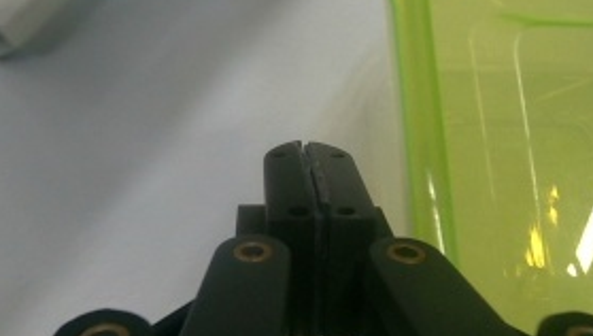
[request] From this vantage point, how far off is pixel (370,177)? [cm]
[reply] 11.8cm
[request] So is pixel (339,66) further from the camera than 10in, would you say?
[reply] no
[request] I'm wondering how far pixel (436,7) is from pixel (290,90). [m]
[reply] 0.051m
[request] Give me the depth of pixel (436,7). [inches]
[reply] 5.6in
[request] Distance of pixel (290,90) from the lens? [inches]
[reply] 5.1in
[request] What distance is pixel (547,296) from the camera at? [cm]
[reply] 12.7cm
